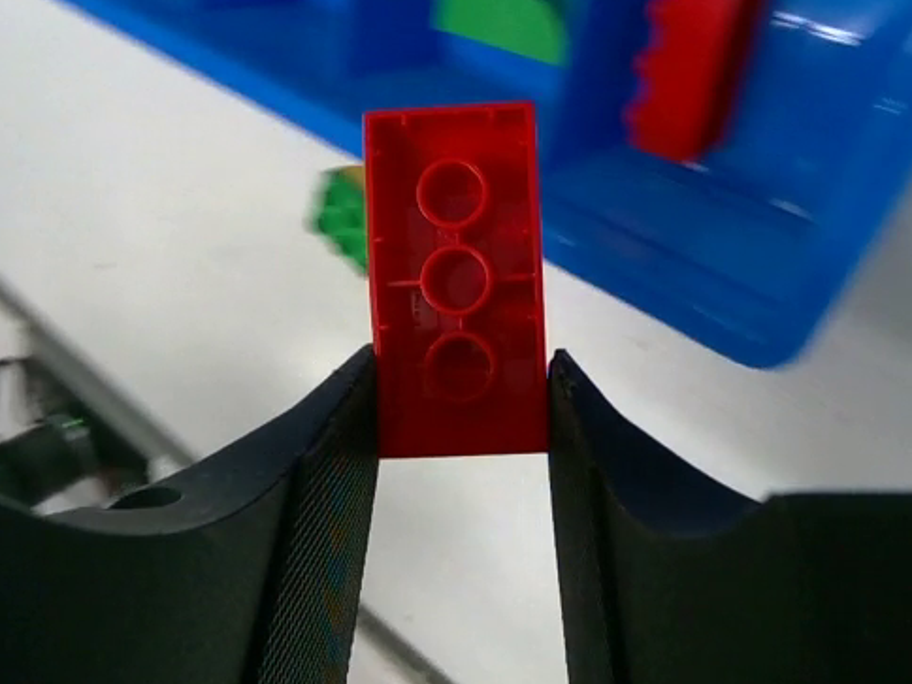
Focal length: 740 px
Prompt: What is the depth of the green brick at 517,19 relative to the red plastic brick at 453,179, as seen from the camera: farther or closer?
Response: Farther.

Prompt: Is the red plastic brick at 453,179 narrow enough for a parallel gripper with a 0.016 m stroke?
Response: Nope.

Prompt: Image-space vertical direction of the green brick at 517,19 relative to the red plastic brick at 453,179: up or down?
Response: Up.

